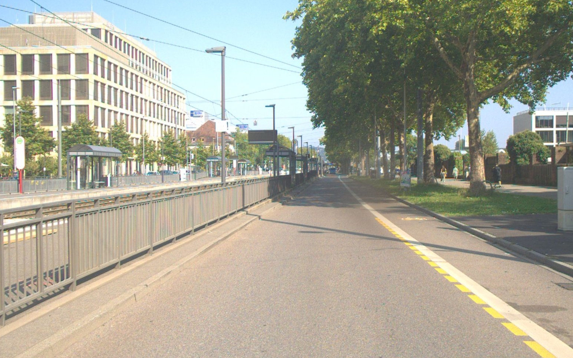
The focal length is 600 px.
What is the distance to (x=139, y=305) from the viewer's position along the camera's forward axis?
682 centimetres

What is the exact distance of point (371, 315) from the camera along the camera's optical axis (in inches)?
257

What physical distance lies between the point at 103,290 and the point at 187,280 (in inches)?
60.8

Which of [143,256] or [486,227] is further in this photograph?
[486,227]

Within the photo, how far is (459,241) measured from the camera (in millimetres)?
13934

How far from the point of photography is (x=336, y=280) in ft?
28.5

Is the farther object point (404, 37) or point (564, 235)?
point (404, 37)

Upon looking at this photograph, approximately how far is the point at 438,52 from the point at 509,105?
13839mm

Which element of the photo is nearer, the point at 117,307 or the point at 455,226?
the point at 117,307

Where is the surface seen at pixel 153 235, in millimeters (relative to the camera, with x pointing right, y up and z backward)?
(-2099, -845, -9464)

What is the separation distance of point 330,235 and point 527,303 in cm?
772

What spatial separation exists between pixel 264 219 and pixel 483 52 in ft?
59.0

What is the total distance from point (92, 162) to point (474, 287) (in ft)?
133

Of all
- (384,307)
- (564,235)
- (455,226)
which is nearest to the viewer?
(384,307)

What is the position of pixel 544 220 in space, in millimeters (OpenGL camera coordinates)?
(7567, -1148, -17315)

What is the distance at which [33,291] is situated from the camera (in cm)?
691

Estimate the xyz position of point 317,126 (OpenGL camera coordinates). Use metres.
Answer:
(2.86, 4.65, -54.68)

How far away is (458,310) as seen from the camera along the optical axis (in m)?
6.94

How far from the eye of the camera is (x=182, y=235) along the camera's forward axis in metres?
11.4

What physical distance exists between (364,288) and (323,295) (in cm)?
76

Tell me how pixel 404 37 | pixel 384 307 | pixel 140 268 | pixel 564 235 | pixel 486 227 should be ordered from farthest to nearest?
pixel 404 37 → pixel 486 227 → pixel 564 235 → pixel 140 268 → pixel 384 307

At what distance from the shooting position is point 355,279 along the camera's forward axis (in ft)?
29.2

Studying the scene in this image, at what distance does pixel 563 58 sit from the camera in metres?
29.4
